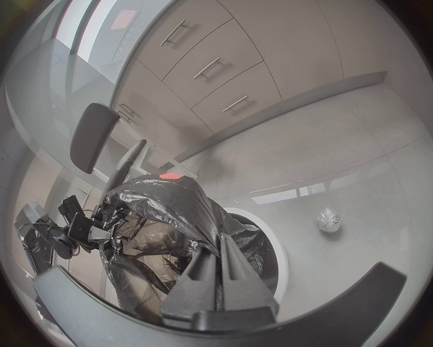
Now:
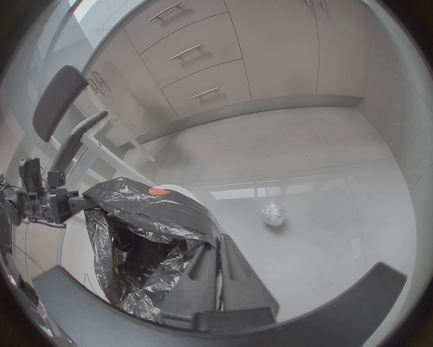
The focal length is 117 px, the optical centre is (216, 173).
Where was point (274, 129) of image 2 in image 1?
[313, 126]
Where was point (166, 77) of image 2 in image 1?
[194, 96]
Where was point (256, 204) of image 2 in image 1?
[309, 211]
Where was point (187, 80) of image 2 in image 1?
[214, 95]
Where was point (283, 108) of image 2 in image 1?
[315, 101]
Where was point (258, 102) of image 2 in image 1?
[289, 100]
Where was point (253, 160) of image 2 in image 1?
[298, 164]
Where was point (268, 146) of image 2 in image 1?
[311, 146]
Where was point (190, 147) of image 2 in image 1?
[230, 159]
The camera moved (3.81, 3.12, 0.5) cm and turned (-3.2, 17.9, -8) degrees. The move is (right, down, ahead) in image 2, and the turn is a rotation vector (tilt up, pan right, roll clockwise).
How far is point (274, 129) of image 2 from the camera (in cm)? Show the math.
In image 1: (313, 126)
Lens distortion: too large to triangulate
Estimated depth ≈ 54.0 cm
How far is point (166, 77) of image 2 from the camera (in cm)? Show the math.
In image 1: (194, 96)
Lens distortion: too large to triangulate
Estimated depth ≈ 46.3 cm
